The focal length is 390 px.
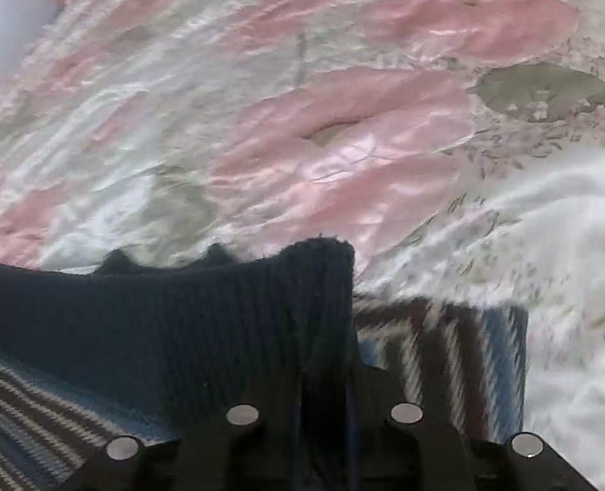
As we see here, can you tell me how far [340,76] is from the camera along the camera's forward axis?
0.32m

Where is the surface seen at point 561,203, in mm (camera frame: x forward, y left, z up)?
(191, -150, 24)

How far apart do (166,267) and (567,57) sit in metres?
0.37

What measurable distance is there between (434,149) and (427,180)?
26 millimetres

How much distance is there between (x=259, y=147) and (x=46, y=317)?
0.21 metres

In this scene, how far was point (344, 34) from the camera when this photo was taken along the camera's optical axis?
347 millimetres

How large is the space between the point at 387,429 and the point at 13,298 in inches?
9.64

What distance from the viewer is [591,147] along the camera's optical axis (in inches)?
7.56

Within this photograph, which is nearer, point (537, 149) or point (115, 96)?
point (537, 149)

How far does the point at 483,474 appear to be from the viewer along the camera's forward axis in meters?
0.06

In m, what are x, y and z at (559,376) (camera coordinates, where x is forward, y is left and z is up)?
(0.159, -0.129, -0.067)

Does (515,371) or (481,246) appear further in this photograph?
(481,246)

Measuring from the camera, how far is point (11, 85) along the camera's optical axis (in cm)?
72.1

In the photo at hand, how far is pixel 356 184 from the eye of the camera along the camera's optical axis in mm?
267

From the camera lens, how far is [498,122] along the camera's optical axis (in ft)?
0.77

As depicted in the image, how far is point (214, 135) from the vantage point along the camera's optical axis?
0.36m

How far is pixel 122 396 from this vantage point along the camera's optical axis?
0.16 m

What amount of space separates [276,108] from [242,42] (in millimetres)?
145

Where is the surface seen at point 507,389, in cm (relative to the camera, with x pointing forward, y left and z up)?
(14.5, -8.8, -6.3)

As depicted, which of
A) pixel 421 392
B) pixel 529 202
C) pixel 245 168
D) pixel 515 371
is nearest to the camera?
pixel 515 371

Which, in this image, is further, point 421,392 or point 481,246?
point 481,246

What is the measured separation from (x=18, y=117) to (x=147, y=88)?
0.43 metres

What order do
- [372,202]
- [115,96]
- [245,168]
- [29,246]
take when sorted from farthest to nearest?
[115,96], [29,246], [245,168], [372,202]
